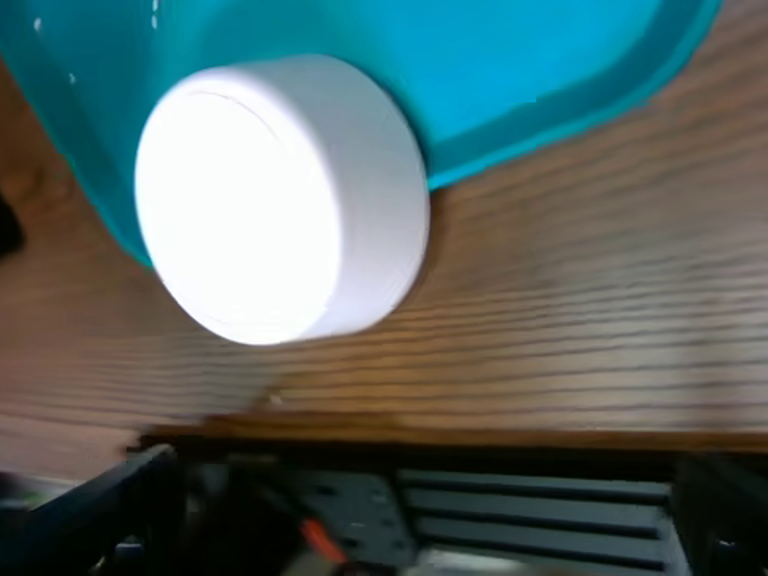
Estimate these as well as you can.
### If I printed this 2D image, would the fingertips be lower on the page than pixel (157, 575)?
No.

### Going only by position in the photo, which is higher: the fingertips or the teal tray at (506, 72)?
The teal tray at (506, 72) is higher in the photo.

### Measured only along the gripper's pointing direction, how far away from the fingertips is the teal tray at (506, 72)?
Something like 12.4 cm.

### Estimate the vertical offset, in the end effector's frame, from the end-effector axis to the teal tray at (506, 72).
About 6.4 cm up.

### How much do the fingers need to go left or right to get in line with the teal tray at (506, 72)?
It comes to 2.6 cm right.

